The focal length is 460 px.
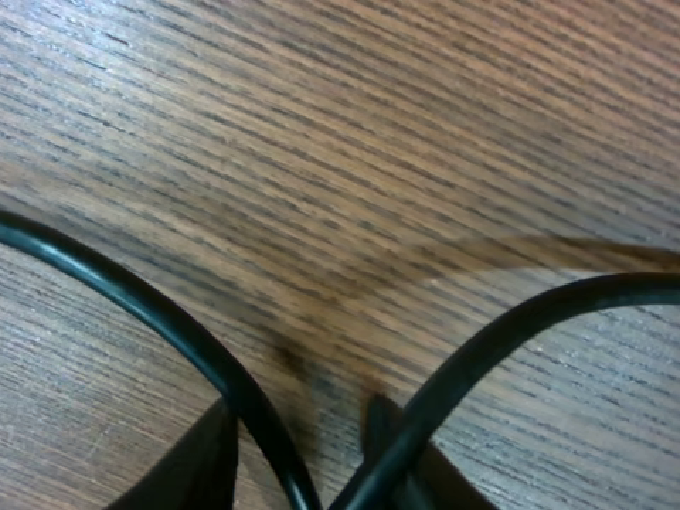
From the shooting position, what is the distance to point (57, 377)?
0.316 ft

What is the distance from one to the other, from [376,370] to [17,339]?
77mm

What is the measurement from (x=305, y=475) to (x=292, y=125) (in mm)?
69

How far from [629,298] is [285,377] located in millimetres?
67

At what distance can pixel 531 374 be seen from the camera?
9.5cm

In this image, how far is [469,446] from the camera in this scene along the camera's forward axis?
0.099 meters

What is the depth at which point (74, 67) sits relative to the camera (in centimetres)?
8.2

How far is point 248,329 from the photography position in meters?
0.093

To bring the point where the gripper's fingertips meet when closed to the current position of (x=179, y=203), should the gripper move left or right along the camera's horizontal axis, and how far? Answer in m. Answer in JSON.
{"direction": "left", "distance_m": 0.024}

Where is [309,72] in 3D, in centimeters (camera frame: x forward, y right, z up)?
(8.2, -0.6, 3.3)

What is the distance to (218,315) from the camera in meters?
0.093

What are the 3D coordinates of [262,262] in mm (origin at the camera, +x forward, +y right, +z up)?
(90, -15, -2)

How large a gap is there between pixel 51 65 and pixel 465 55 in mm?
76

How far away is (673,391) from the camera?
0.315 ft

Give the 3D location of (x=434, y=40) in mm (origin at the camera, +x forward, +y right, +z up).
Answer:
(81, 16, 37)

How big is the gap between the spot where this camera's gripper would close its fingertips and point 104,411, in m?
0.045

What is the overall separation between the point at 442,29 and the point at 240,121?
39 mm

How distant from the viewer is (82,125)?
84mm

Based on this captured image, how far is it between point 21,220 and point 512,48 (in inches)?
3.85

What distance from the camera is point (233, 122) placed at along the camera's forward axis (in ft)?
0.276

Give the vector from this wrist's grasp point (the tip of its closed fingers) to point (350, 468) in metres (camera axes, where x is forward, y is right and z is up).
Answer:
(0.006, 0.009, -0.012)
